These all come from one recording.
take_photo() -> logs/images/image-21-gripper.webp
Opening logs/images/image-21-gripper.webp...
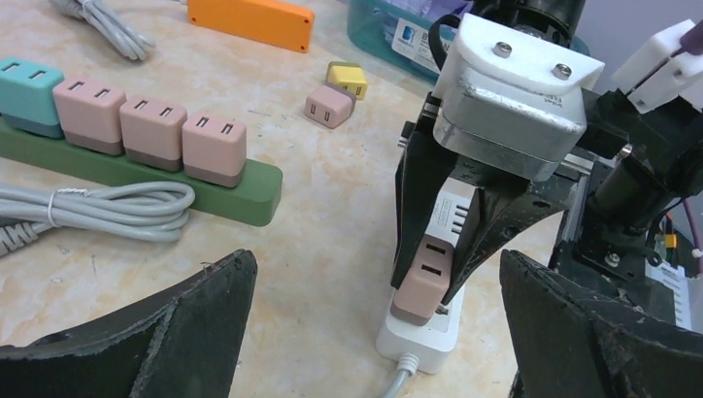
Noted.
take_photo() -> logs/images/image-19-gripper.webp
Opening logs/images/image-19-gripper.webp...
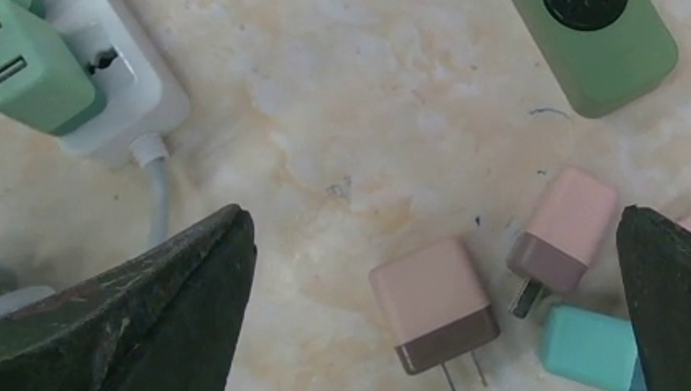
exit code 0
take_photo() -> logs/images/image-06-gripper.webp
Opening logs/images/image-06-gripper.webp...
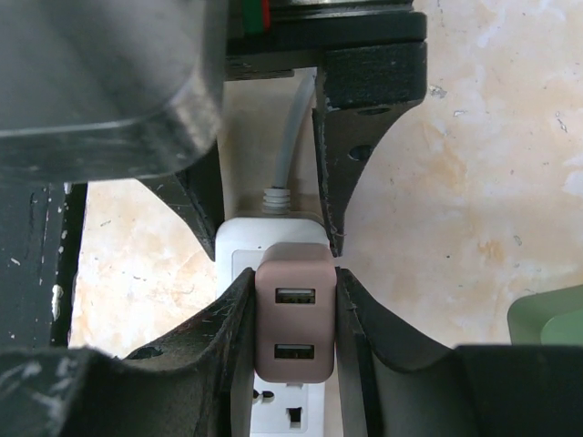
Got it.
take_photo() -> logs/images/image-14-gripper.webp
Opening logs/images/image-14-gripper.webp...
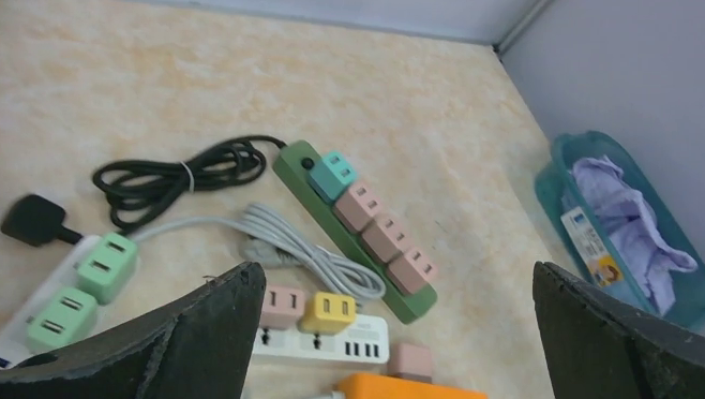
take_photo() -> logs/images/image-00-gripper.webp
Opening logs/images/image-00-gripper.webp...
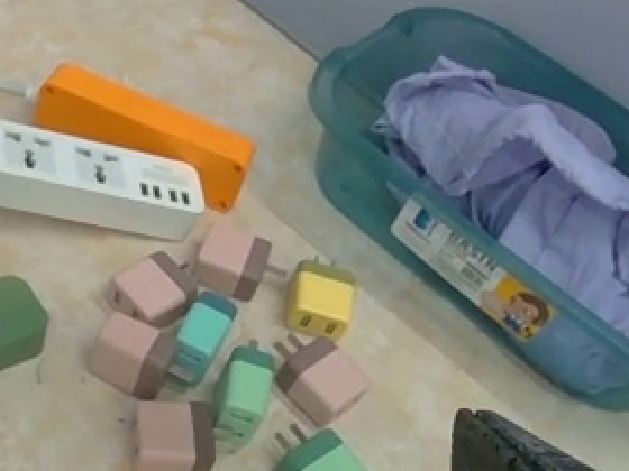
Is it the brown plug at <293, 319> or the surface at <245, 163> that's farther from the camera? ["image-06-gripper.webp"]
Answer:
The surface at <245, 163>.
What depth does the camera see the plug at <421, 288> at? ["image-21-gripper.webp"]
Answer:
9.7 inches.
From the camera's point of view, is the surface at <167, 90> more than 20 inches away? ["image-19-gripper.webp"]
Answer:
Nope.
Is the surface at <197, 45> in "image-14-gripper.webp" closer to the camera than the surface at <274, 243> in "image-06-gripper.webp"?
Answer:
Nope.
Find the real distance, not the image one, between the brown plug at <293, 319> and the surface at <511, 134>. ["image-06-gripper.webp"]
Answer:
5.8 inches.
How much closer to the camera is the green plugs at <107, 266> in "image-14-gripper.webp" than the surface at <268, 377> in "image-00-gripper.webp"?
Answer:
9.0 inches.
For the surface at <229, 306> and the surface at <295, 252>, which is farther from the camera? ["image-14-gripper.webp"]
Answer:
The surface at <295, 252>.
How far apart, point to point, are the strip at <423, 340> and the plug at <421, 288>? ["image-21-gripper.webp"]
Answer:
1.7 inches.
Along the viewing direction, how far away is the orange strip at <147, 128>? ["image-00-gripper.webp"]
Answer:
27.1 inches.
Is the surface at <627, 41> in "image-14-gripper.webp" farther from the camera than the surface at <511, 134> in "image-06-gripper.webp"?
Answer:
Yep.
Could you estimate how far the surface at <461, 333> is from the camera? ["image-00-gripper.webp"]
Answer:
28.5 inches.
